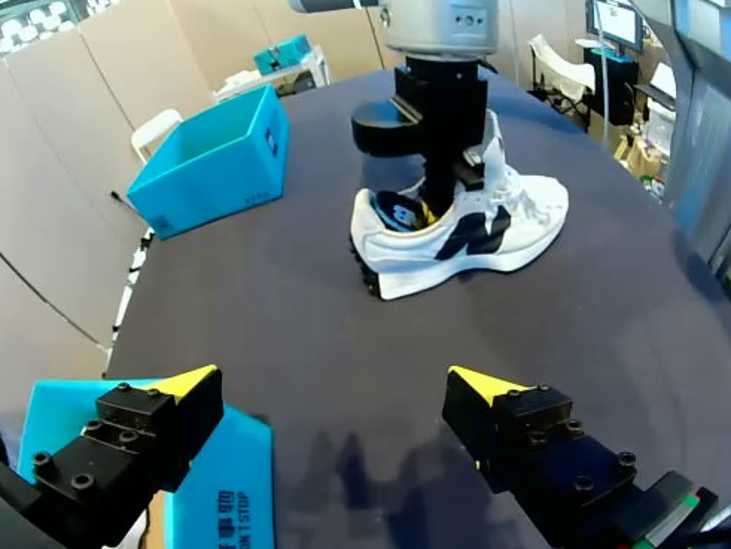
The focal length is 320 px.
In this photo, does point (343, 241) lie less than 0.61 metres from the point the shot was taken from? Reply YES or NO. YES
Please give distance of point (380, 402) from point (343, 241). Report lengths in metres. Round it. 0.24 metres
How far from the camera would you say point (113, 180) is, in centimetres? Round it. 161 centimetres
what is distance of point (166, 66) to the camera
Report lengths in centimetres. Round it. 174 centimetres
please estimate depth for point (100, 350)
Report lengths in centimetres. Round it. 123 centimetres
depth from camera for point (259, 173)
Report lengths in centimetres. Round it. 51 centimetres
